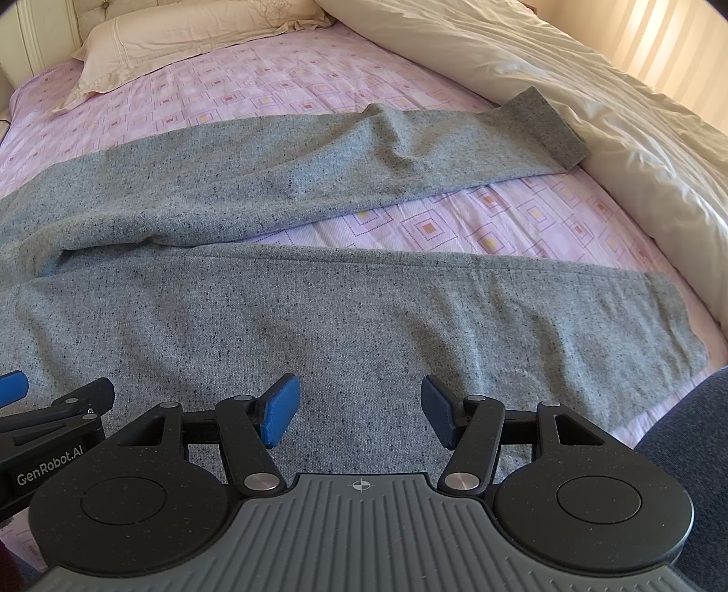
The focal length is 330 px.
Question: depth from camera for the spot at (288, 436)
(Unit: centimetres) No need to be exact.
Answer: Looks like 18cm.

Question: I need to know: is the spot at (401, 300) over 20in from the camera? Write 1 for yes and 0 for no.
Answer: 0

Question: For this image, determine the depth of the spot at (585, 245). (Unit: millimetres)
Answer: Around 290mm.

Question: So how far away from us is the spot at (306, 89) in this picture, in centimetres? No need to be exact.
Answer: It's about 40cm away.

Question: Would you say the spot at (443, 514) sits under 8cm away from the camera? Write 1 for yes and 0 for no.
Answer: 1

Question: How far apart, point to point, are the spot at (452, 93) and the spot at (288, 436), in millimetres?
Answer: 518mm

